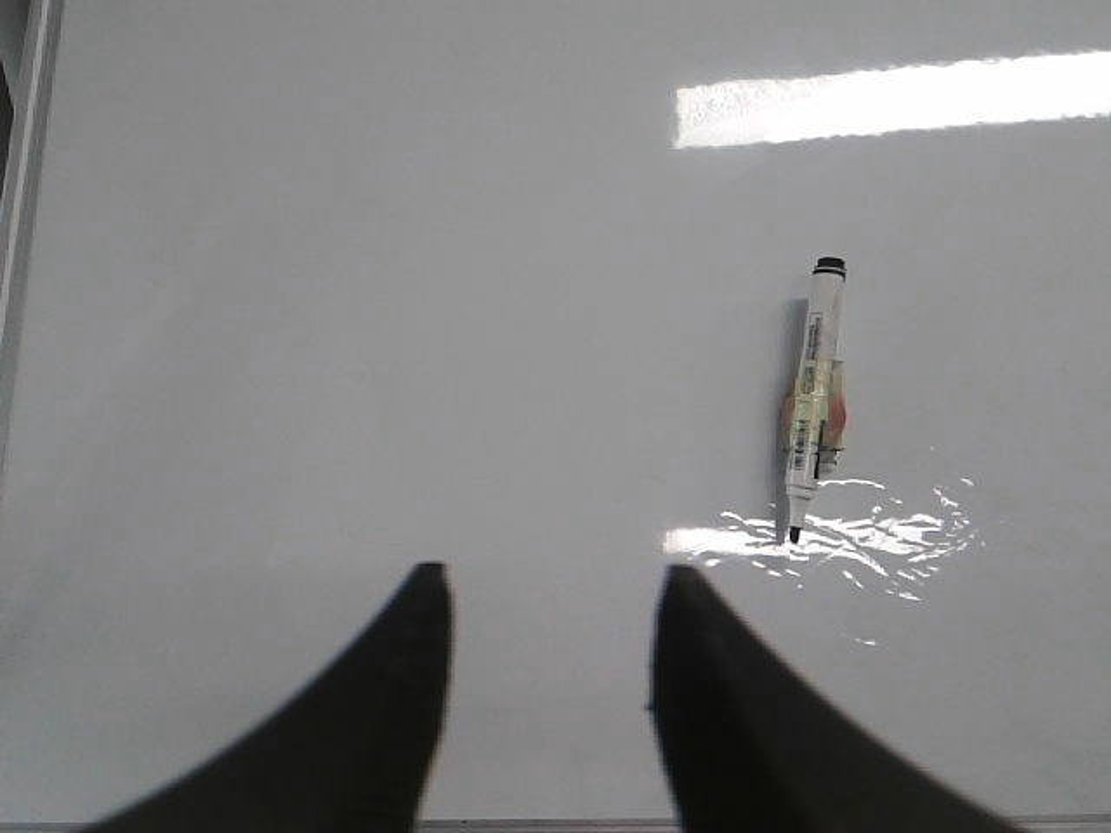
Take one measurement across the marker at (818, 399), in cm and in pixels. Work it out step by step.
True span ≈ 12.2 cm
Opposite edges: (808, 505), (833, 256)
Span in pixels = √((833 − 808)² + (505 − 256)²) = 250 px
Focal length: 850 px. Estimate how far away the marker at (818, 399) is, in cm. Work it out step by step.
Depth = focal length × true span / span in pixels = 850 × 12.2 / 250 = 41.5 cm
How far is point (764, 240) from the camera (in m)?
0.446
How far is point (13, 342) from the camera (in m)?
0.455
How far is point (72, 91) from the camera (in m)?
0.485
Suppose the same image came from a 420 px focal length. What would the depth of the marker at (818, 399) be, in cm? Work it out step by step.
Depth = focal length × true span / span in pixels = 420 × 12.2 / 250 = 20.5 cm
